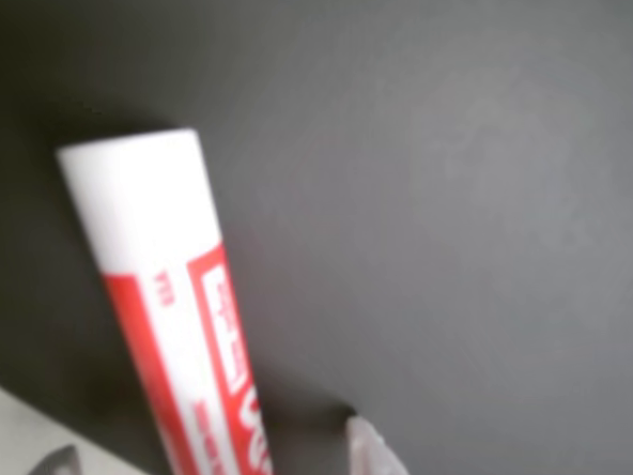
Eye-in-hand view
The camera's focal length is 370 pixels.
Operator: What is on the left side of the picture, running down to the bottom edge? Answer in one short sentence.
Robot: It is a red and white cylindrical tube with a plain white end, like a glue stick or marker.
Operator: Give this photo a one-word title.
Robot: Tube
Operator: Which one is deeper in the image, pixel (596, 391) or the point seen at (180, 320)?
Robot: Pixel (596, 391)
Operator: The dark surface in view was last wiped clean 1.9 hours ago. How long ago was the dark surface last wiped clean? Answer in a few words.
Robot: 1.9 hours ago
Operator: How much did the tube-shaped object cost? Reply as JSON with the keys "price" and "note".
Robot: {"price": null, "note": "The photo doesn't show what it cost, so I can't tell."}
